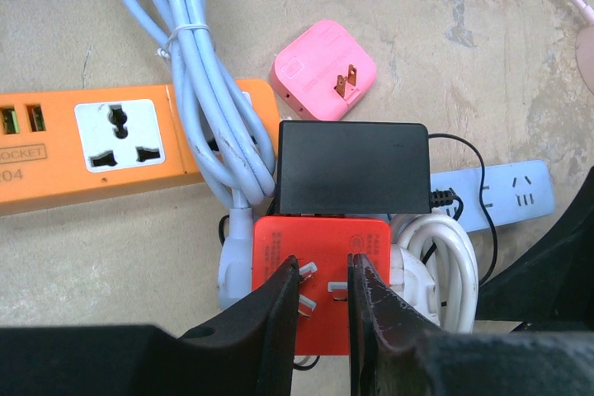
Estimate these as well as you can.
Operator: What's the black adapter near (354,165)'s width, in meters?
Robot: 0.043 m.
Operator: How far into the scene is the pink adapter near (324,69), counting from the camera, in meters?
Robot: 0.235 m.
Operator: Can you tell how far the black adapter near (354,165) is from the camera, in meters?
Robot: 0.164 m.
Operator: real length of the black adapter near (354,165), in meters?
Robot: 0.070 m.
